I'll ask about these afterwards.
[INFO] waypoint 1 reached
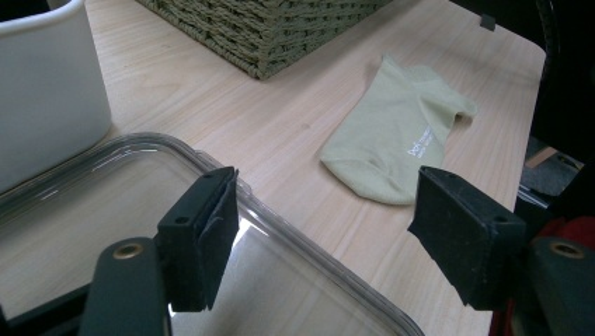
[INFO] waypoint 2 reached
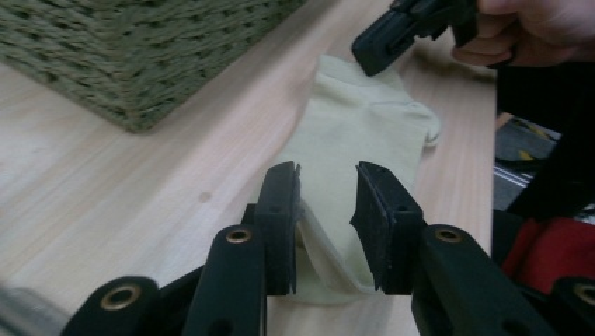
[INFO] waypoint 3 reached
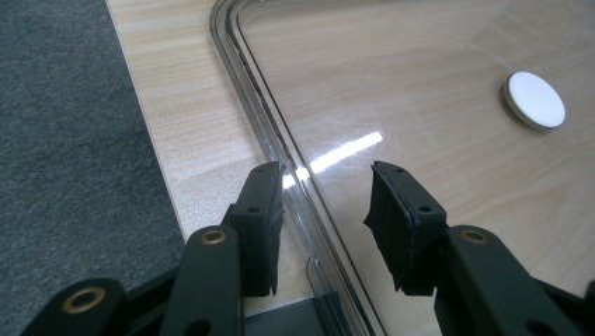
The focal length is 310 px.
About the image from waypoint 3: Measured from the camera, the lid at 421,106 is 14.7 centimeters away.
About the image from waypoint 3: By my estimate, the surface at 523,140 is 15.5 centimeters from the camera.
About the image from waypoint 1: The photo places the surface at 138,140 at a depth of 17.2 centimeters.
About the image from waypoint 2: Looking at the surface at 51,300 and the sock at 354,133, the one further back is the sock at 354,133.
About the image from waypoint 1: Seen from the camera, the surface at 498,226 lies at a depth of 6.7 centimeters.
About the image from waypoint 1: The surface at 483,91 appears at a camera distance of 30.5 centimeters.
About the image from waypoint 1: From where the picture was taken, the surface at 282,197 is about 17.5 centimeters away.
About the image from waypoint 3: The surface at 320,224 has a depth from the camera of 11.2 centimeters.
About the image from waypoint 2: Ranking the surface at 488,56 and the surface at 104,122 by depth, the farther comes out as the surface at 488,56.
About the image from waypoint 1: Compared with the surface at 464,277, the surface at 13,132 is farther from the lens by 4.8 centimeters.
